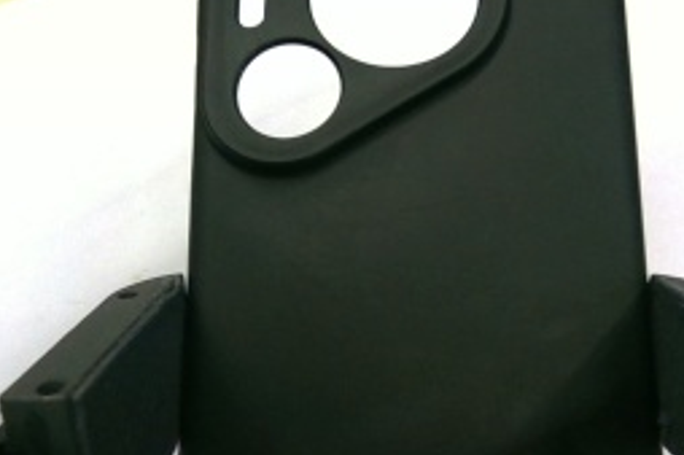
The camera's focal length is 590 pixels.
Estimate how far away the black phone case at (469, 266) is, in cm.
8.6
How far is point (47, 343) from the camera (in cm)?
17.4
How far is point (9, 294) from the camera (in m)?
0.181
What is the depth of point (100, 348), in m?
0.069
